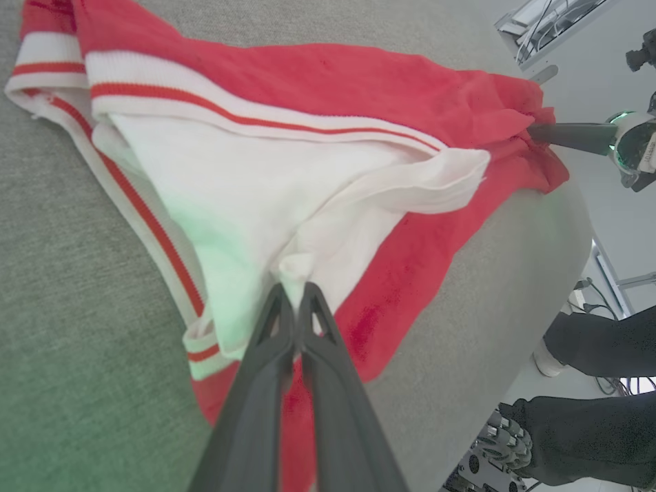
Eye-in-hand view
distance camera the point at column 138, row 323
(in millimeters)
About 118 mm.
What's the range from the camera to the point at column 401, row 313? (in millimeters)
About 203 mm.
Which has the lower depth value, the point at column 304, row 147 or the point at column 32, row 372?
The point at column 32, row 372.
